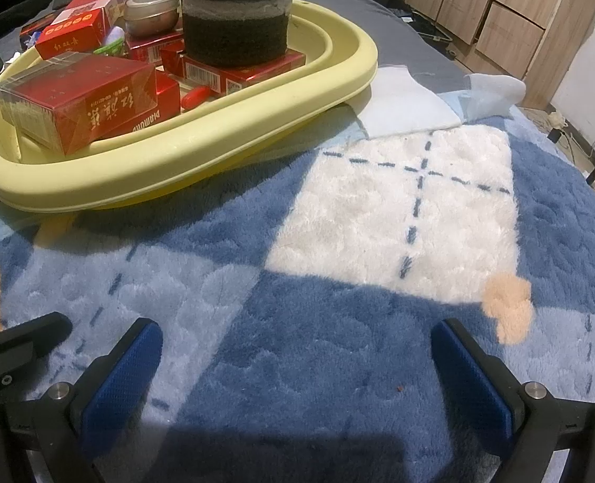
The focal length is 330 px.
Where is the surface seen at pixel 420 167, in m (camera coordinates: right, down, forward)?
(0.065, -0.038, 0.163)

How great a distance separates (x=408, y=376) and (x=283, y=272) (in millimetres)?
61

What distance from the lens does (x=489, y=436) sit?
0.07m

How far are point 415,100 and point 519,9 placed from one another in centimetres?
145.8

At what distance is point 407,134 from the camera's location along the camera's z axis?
0.17m

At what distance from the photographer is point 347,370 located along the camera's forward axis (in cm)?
10.7

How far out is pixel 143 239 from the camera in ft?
0.41

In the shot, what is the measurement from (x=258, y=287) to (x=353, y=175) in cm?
7.4

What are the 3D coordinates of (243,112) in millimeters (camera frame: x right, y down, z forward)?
(-21, -51, 124)

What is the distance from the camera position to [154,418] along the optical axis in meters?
0.09

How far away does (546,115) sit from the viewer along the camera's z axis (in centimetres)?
137.5

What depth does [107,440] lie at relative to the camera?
0.06 m

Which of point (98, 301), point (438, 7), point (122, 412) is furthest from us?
point (438, 7)

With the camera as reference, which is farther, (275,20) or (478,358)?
(275,20)

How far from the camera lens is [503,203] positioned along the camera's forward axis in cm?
15.2

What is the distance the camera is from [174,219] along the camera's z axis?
0.13 meters

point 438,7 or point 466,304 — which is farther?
point 438,7

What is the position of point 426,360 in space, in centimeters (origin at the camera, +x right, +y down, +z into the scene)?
(4.7, 4.4, 11.1)

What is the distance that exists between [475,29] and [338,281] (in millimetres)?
1710

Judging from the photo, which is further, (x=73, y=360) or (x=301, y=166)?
(x=301, y=166)

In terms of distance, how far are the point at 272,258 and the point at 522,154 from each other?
164 mm

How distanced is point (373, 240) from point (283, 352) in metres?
0.06

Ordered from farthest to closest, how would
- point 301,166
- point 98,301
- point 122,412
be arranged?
point 301,166 → point 98,301 → point 122,412
